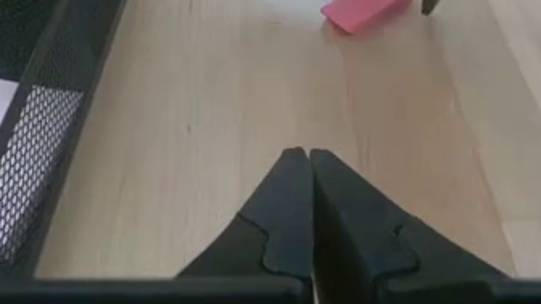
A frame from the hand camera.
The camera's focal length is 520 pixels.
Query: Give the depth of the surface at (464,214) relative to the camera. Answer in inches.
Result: around 7.7 inches
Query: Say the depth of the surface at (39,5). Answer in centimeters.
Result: around 20.2 centimeters
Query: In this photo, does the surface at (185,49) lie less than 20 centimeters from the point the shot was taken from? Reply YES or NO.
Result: NO
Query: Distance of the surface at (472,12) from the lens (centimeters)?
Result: around 26.6 centimeters
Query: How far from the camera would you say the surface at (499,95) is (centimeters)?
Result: around 23.2 centimeters
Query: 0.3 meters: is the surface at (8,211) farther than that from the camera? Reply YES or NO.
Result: NO
